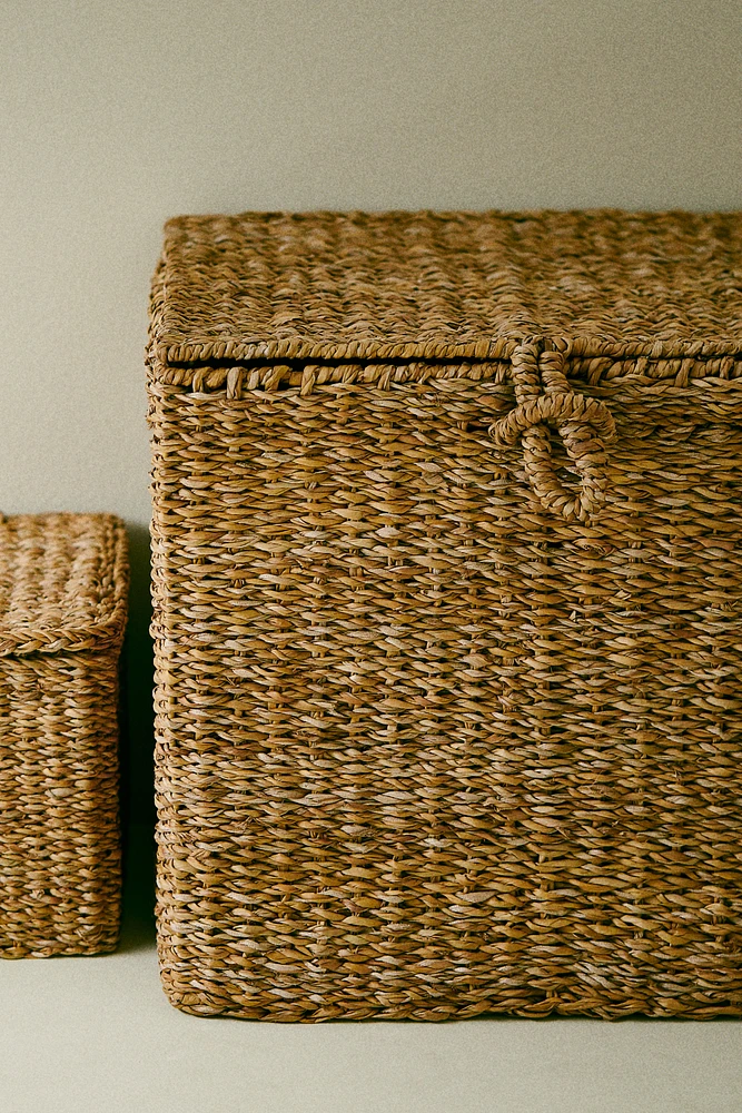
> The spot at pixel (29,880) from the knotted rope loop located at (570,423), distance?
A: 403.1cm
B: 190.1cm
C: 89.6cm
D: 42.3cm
D
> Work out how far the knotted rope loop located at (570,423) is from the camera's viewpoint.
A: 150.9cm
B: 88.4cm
B
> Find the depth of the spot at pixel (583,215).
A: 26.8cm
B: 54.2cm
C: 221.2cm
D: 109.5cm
D
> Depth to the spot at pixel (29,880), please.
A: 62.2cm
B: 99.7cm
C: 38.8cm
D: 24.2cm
B
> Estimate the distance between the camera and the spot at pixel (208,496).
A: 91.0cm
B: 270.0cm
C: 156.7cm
A
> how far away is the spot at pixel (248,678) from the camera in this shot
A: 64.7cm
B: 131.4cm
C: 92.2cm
C
